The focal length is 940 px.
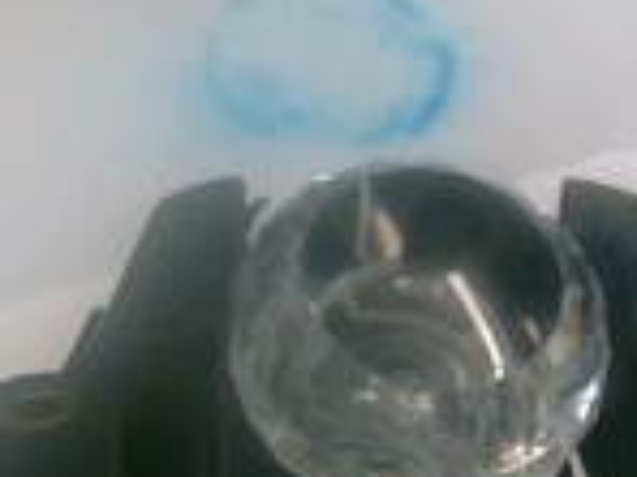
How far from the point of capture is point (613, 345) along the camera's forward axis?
0.292ft

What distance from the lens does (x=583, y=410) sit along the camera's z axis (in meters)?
0.08

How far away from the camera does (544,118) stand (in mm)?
178

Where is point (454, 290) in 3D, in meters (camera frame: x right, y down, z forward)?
(0.013, 0.005, 0.086)

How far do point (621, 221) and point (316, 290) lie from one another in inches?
1.33

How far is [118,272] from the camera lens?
159 mm

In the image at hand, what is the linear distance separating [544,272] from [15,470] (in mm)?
49

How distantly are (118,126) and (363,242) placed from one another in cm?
9.8

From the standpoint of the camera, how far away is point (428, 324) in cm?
8.5

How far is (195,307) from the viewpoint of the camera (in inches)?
3.24

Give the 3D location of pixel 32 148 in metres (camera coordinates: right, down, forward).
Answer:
(-0.052, -0.017, 0.171)

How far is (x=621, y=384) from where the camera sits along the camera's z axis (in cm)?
8.7

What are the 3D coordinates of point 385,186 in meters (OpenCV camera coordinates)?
(0.006, -0.005, 0.089)

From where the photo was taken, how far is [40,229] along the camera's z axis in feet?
0.53

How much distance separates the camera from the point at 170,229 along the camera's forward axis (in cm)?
9.7
